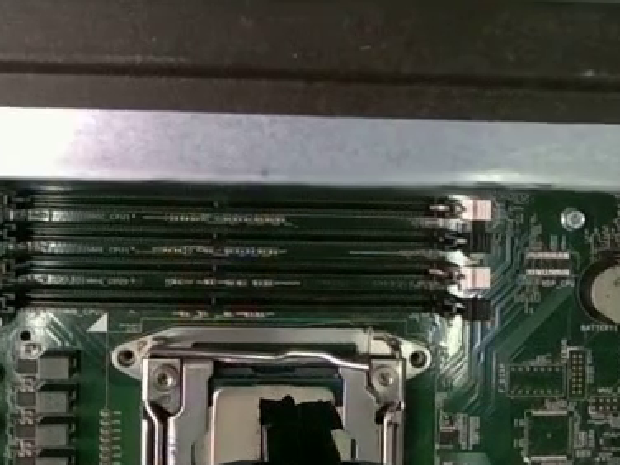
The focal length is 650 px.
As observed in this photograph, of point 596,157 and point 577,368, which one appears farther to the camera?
point 577,368

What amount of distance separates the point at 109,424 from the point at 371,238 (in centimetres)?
10.3

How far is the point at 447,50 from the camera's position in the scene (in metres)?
0.06

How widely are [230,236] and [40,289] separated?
6.2 centimetres

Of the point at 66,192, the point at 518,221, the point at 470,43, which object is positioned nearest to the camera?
the point at 470,43

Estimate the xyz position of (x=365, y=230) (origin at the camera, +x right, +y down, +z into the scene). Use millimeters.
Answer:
(17, -1, 213)

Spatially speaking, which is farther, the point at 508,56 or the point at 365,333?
the point at 365,333

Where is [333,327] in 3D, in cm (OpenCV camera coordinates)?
(0.7, 3.0, 21.5)

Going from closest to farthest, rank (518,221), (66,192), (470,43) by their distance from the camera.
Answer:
(470,43) → (66,192) → (518,221)

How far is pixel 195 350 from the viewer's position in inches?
8.12

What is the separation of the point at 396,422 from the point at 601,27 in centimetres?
17.2

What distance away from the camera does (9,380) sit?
7.98 inches

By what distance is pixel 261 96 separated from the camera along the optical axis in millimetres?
61

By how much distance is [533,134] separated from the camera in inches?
2.56

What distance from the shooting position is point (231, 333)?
0.21 m

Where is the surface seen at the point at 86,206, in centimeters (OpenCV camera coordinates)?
(-7.0, -0.8, 20.1)

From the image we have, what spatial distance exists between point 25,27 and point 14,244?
153 millimetres

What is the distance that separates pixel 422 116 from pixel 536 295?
0.18m

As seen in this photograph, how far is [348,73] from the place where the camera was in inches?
2.39

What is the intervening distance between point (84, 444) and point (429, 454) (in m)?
0.11

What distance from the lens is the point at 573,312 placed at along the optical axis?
0.23 meters

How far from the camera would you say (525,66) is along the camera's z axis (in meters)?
0.06

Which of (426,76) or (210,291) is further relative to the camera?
(210,291)
